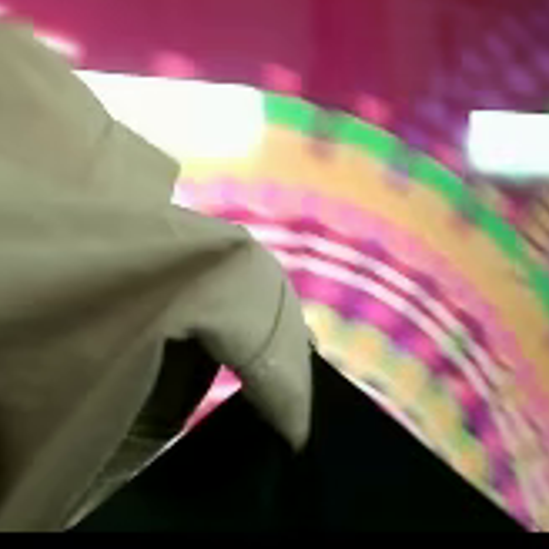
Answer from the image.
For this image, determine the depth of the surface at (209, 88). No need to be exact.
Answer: Roughly 40 centimeters
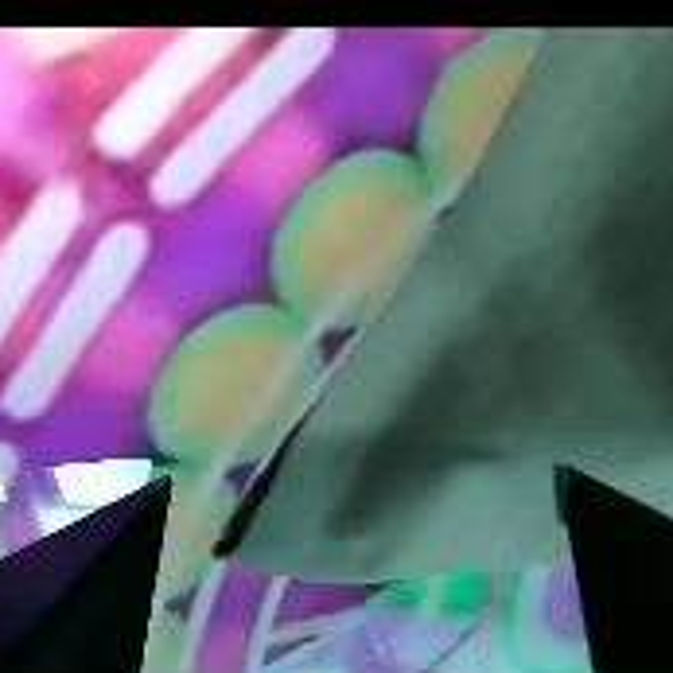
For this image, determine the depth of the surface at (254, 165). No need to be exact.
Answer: Roughly 14 centimeters
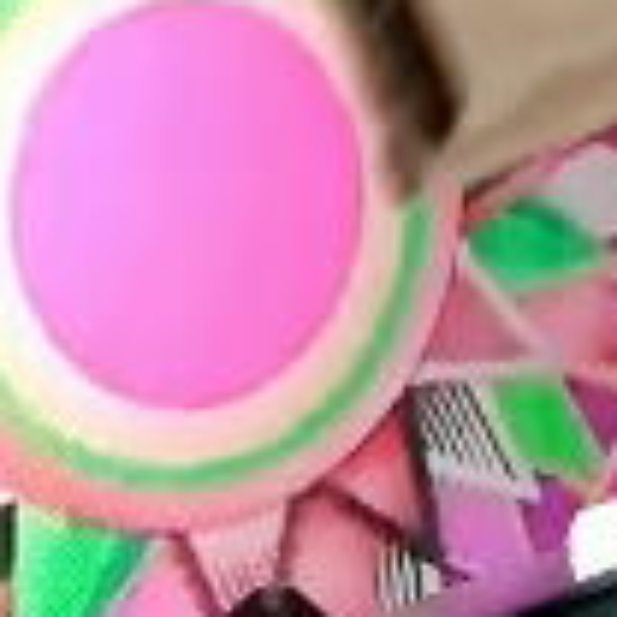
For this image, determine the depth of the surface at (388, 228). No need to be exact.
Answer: Roughly 28 centimeters
